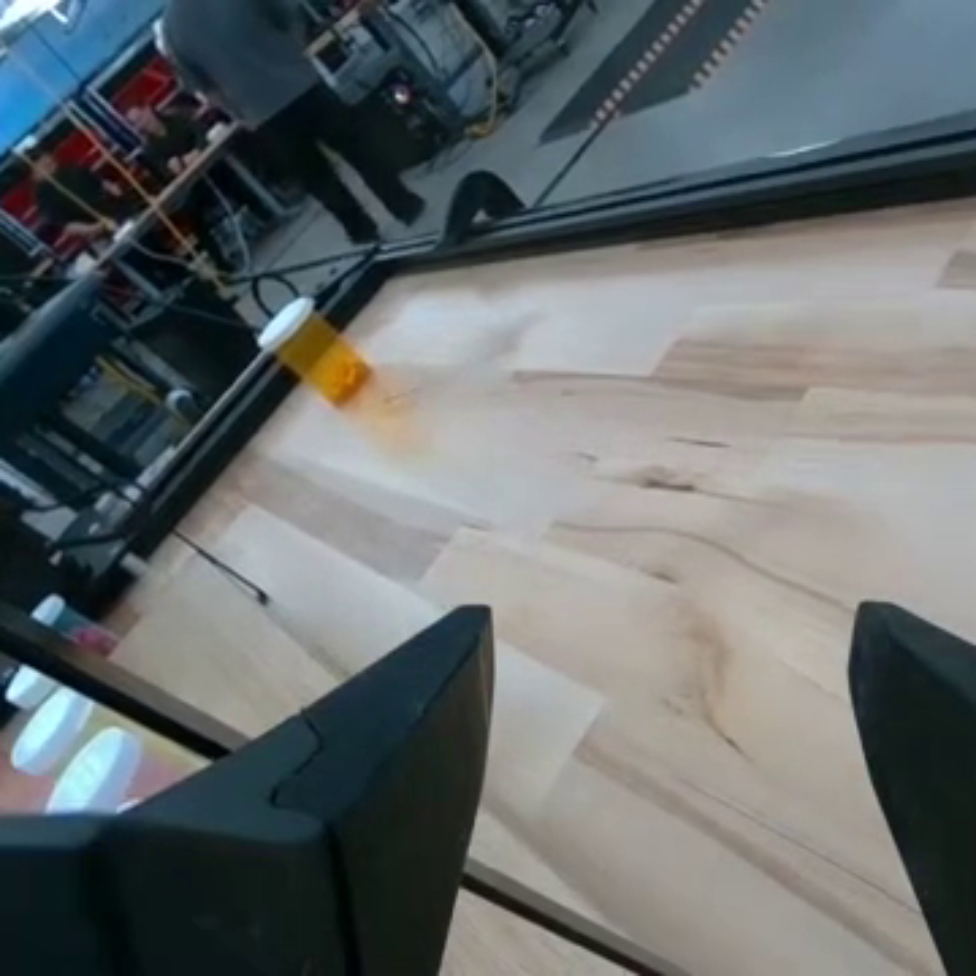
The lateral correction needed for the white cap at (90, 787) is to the left.
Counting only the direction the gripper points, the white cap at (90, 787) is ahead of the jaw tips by 0.115 meters.
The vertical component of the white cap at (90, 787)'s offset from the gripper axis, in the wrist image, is 0.117 meters down.
